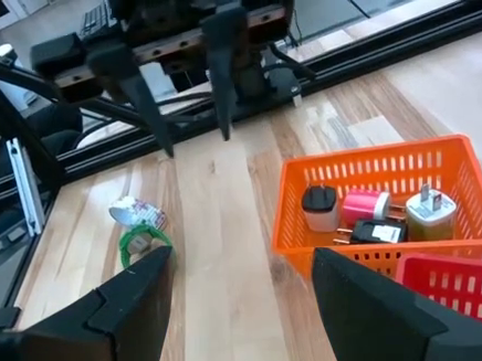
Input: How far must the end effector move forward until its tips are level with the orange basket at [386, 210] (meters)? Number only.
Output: 0.19
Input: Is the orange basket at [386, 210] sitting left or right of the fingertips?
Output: right
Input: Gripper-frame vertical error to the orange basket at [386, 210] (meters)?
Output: down: 0.06
